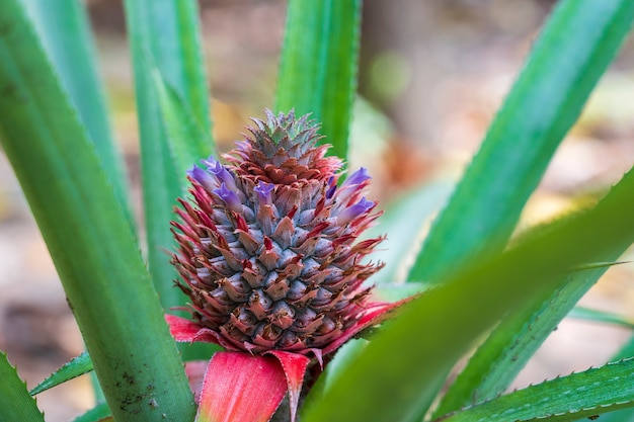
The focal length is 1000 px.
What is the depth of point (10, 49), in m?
0.336
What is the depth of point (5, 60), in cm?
33.6
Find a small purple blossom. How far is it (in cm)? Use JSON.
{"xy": [354, 211], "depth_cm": 47.0}
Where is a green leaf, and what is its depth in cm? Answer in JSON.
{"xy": [521, 338], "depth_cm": 46.2}
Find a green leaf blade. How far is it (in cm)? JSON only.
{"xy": [65, 373], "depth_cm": 43.4}
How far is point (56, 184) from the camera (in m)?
0.344
